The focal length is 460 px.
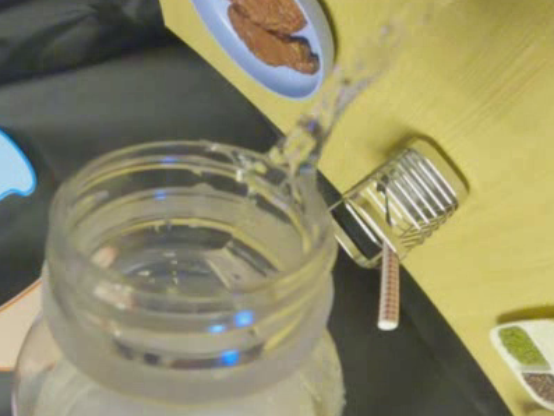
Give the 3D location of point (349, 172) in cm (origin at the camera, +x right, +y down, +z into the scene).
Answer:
(9.3, -5.1, 57.3)

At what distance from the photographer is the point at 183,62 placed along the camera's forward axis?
2.596ft

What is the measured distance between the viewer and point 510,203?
1.211 ft

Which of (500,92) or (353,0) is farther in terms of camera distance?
(353,0)

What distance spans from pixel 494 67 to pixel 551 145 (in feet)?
0.243

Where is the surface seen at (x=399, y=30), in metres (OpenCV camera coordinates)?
(0.104, -0.160, 0.330)

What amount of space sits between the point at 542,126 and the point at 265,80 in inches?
13.05

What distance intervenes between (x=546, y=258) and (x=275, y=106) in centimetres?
40.5

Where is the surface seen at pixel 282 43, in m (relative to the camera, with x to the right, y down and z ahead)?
(0.013, -0.195, 0.450)

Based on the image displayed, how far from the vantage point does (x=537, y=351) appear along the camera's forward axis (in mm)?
444

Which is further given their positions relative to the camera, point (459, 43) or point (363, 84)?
point (363, 84)

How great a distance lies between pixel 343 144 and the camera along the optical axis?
0.543 metres

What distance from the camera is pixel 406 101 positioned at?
394mm

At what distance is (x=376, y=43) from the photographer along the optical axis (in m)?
0.366

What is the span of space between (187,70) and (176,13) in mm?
196

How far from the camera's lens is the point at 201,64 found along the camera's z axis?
79.2cm

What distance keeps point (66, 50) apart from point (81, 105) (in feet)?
0.506

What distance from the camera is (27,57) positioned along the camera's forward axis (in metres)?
0.787

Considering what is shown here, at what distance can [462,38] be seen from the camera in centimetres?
28.7

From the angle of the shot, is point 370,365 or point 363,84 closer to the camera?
point 363,84

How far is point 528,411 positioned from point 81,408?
0.708m

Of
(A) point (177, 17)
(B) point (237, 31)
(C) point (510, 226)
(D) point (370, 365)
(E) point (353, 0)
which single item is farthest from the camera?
(D) point (370, 365)

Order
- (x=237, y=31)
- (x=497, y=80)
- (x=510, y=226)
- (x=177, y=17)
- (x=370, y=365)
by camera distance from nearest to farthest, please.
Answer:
1. (x=497, y=80)
2. (x=510, y=226)
3. (x=237, y=31)
4. (x=177, y=17)
5. (x=370, y=365)
